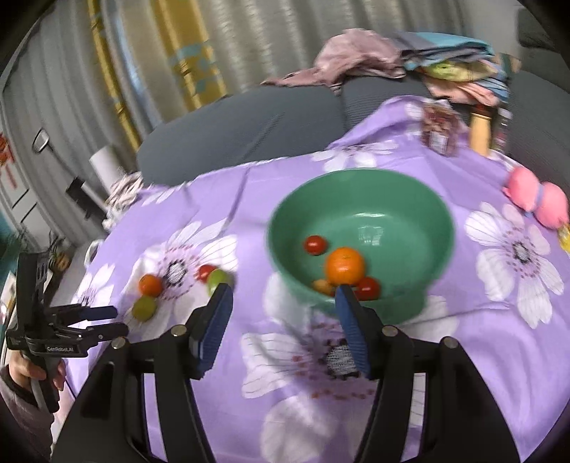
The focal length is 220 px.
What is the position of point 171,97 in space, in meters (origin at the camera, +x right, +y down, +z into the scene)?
(-0.598, -0.707, 0.861)

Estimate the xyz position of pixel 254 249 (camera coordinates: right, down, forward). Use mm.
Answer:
(-44, 23, 298)

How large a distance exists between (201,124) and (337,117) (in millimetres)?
420

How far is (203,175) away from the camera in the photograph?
651 mm

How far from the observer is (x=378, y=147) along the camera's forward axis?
1.586ft

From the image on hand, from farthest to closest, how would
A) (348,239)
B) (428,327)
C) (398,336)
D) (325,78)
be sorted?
(325,78) → (348,239) → (428,327) → (398,336)

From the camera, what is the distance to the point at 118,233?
0.518 metres

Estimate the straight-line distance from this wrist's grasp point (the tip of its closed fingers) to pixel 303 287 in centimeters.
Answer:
4.5

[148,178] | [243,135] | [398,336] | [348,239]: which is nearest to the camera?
[398,336]

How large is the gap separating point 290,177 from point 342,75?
36.8 centimetres

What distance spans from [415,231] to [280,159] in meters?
0.442

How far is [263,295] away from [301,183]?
271 millimetres

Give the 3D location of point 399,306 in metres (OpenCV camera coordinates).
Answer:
(0.083, 0.054, 0.139)

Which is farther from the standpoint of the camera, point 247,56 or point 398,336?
point 247,56

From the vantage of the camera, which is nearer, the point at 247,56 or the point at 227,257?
the point at 227,257

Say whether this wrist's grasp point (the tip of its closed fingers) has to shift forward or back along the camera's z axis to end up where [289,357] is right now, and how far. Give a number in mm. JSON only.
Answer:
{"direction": "forward", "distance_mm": 40}

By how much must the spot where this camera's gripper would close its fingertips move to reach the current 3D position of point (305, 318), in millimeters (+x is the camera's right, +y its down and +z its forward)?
(19, 52, 83)

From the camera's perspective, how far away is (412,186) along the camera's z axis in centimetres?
24.0

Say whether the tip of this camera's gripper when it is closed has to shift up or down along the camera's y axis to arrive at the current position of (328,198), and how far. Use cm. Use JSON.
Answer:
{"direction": "up", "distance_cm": 8.6}

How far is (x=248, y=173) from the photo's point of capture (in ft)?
1.767

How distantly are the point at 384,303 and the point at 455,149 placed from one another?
514 mm

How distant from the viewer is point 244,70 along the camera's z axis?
2.583ft

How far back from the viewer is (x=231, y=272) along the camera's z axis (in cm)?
30.0

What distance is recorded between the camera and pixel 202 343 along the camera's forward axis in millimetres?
69

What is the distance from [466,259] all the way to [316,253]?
211mm

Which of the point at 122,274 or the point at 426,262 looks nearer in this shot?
the point at 426,262

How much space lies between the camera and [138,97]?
790mm
